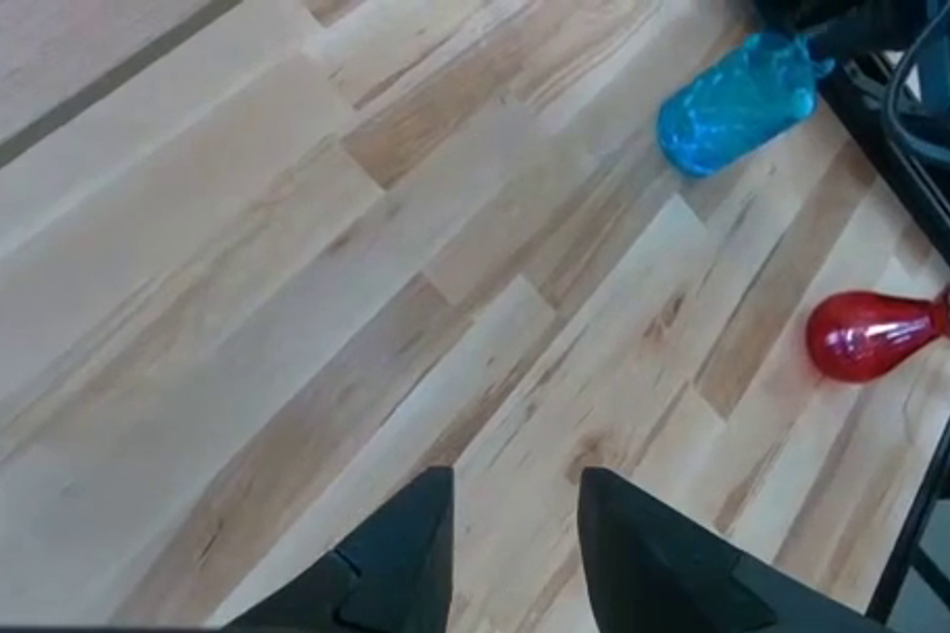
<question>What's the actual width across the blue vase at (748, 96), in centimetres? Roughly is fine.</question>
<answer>approximately 6 cm</answer>
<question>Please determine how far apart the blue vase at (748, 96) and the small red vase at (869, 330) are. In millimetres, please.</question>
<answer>approximately 185 mm</answer>
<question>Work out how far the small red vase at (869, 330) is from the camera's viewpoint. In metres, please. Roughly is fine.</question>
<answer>approximately 0.47 m</answer>
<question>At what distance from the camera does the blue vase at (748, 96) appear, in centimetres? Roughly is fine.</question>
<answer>approximately 42 cm</answer>
